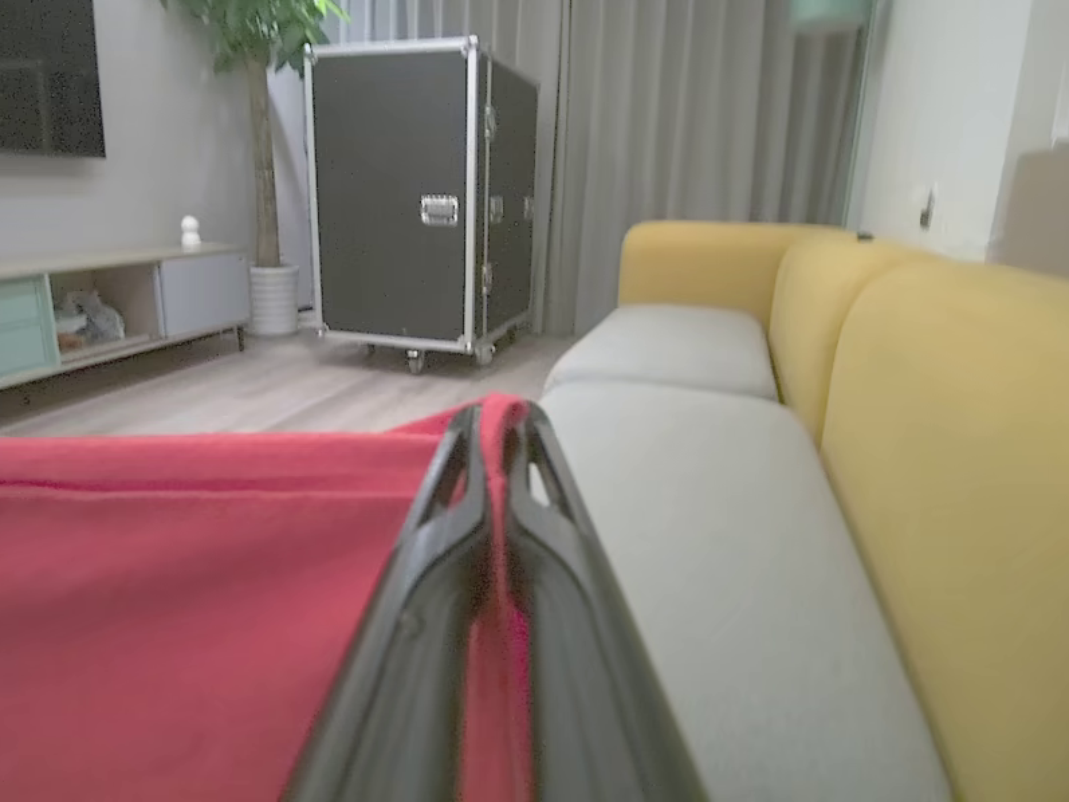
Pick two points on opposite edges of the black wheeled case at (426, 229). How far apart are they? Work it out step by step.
Real span ≈ 117.7 cm
Opposite edges: (419, 41), (431, 350)
Span in pixels = √((431 − 419)² + (350 − 41)²) = 309 px
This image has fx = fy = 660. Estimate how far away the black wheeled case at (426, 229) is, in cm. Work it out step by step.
Depth = focal length × real span / span in pixels = 660 × 117.7 / 309 = 251.4 cm
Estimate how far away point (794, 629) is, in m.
0.652
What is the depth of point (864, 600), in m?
0.724
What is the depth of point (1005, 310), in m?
0.742
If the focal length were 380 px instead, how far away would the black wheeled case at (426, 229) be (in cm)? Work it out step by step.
Depth = focal length × real span / span in pixels = 380 × 117.7 / 309 = 144.7 cm
